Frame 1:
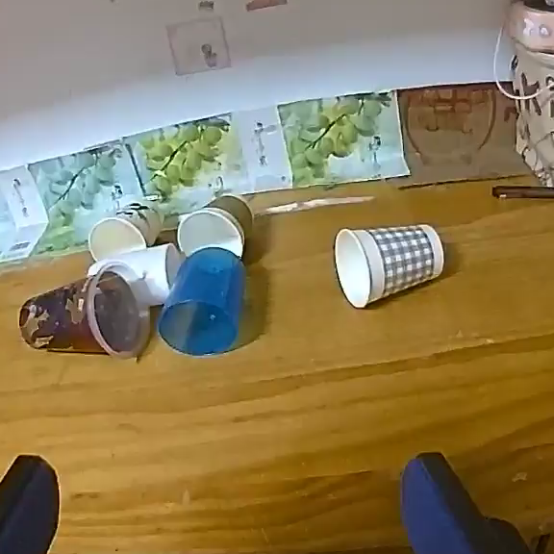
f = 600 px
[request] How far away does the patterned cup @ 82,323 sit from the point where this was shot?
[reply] 523 mm.
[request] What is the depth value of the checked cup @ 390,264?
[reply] 508 mm.
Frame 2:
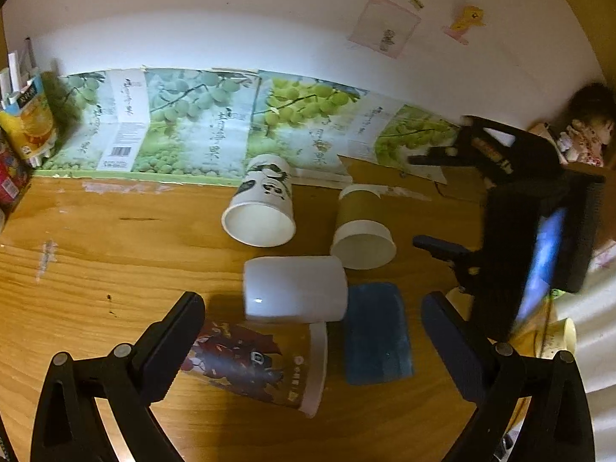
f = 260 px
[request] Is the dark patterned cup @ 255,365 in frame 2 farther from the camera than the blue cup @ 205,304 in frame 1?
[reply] No.
